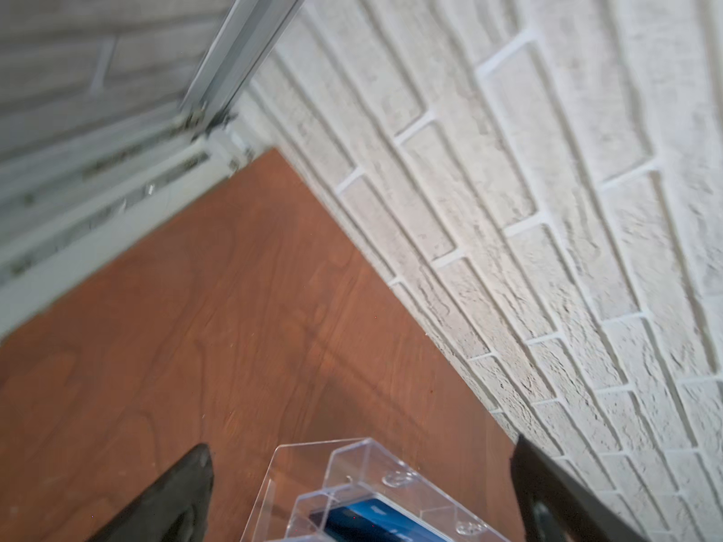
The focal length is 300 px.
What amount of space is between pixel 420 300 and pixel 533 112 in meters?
0.256

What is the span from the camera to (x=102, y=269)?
0.207m

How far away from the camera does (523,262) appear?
1.211 feet

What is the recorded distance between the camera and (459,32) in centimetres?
25.8

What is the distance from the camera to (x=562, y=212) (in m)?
0.320

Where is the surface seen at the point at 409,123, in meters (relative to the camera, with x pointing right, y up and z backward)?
(0.049, 0.139, -0.312)

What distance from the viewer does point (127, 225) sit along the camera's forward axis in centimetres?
23.6

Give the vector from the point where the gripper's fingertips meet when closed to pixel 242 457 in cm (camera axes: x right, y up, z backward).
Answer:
(-8.8, -7.5, -12.7)

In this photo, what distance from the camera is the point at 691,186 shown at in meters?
0.275

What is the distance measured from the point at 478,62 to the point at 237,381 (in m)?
0.321

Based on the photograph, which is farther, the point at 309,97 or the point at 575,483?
the point at 309,97

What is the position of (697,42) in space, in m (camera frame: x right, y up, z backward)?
(0.245, 0.155, -0.223)

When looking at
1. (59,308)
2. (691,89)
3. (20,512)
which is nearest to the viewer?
(20,512)

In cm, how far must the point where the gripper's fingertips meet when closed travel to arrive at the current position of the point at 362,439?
23.7

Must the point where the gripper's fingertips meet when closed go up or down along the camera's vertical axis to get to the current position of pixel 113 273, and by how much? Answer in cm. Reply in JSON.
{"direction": "up", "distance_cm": 5.1}

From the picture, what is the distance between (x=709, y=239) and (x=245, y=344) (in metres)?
0.450

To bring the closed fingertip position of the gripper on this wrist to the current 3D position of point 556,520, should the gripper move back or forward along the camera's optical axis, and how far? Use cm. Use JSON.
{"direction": "back", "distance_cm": 1.8}

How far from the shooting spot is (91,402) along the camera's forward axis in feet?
0.580

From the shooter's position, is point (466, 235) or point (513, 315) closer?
point (466, 235)

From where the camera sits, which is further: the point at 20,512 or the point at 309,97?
the point at 309,97

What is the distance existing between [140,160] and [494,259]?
0.379 m

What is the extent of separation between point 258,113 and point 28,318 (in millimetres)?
268

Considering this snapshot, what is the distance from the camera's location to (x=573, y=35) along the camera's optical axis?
0.239 metres

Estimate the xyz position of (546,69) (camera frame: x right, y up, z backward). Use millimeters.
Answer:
(155, 157, -256)

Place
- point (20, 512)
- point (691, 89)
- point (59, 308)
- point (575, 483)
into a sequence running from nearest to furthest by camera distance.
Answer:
point (575, 483)
point (20, 512)
point (59, 308)
point (691, 89)

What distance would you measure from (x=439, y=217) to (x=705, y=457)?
1.925ft

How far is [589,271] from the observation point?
0.352 meters
